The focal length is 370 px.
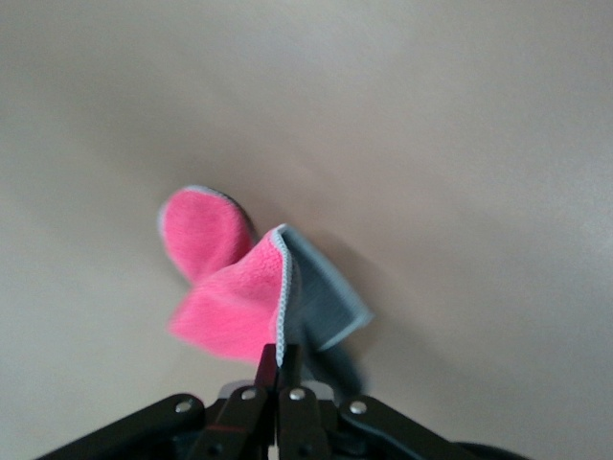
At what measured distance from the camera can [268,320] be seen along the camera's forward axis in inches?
9.79

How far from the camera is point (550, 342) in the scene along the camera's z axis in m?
0.250

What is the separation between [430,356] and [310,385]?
0.176 metres

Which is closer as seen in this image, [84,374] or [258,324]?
[258,324]

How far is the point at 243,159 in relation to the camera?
27.6cm

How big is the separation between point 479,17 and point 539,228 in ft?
0.431

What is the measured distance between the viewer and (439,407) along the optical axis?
0.289m

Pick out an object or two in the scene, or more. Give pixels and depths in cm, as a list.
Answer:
- towel (229,292): 24.8 cm

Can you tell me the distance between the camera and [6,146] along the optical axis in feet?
1.113

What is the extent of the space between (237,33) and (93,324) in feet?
1.026

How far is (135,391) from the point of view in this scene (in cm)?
38.7

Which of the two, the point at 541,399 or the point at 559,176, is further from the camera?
the point at 541,399

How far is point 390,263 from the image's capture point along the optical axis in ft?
0.873

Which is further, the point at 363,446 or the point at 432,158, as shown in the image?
the point at 432,158

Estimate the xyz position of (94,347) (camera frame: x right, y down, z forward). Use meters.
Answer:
(-0.225, 0.122, 0.385)

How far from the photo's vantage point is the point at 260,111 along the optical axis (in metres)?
0.262

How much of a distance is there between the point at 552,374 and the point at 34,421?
56.7 centimetres

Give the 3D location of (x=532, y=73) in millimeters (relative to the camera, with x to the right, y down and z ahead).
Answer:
(127, -90, 210)
